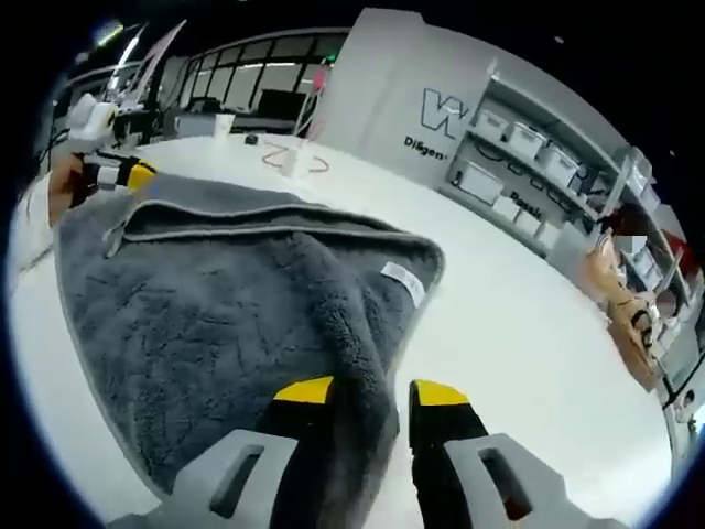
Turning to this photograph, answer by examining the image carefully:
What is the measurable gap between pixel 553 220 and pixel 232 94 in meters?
5.395

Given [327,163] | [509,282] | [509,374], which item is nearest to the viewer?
[509,374]

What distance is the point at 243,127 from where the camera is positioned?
67.23 inches

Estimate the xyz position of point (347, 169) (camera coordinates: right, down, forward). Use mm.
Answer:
(-48, -307, 633)

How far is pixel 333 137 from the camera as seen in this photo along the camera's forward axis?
2.324 meters

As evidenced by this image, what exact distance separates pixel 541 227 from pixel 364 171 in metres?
2.041

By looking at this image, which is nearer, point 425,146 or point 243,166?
point 243,166

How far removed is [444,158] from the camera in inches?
84.43

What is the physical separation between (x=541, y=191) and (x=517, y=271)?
7.482 feet

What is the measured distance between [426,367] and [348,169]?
0.615 m

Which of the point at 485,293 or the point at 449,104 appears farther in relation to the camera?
the point at 449,104

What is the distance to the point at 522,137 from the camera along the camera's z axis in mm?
1297

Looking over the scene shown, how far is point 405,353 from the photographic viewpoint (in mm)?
168

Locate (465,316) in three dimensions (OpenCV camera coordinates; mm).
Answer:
(111, 47, 236)

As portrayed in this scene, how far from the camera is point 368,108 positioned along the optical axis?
209.1cm

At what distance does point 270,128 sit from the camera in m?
1.984

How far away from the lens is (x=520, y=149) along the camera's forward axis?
4.459ft

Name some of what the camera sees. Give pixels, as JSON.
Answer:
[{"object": "grey towel", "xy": [220, 298]}]
